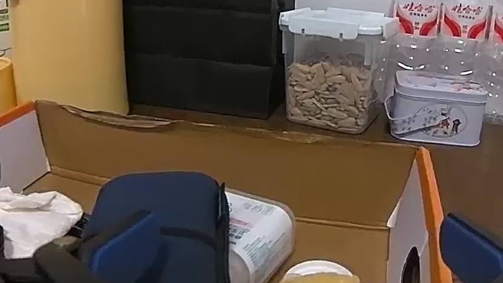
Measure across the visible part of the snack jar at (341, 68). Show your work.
True span ~ 11.2 cm
Edges: (285, 58), (383, 76)
Span in pixels = sqrt((383 - 285)**2 + (76 - 58)**2) = 100 px
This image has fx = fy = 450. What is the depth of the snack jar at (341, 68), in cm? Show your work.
Depth = focal length * true span / span in pixels = 450 * 11.2 / 100 = 50.4 cm
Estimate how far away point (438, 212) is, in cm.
21.7
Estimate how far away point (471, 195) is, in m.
0.378
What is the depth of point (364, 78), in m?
0.479
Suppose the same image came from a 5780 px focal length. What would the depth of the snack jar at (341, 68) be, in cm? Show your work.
Depth = focal length * true span / span in pixels = 5780 * 11.2 / 100 = 647.4 cm
